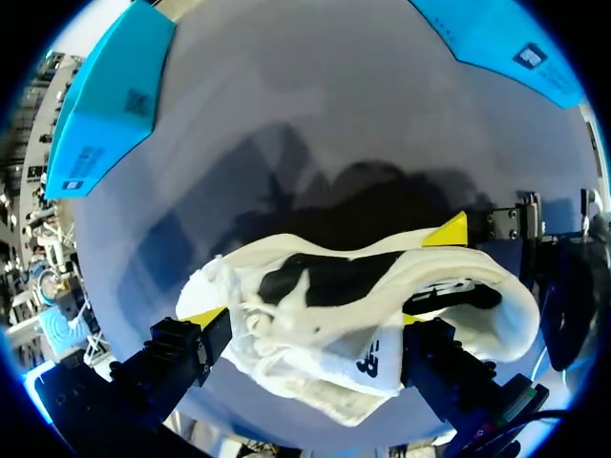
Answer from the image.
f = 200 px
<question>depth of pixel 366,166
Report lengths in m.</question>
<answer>0.161 m.</answer>
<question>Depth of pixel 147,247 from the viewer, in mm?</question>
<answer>226 mm.</answer>
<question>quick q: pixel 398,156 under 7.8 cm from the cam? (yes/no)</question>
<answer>No.</answer>
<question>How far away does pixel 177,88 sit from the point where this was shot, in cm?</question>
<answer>18.5 cm.</answer>
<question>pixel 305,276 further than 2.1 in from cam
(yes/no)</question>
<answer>Yes.</answer>
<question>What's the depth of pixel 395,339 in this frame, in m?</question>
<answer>0.074 m.</answer>
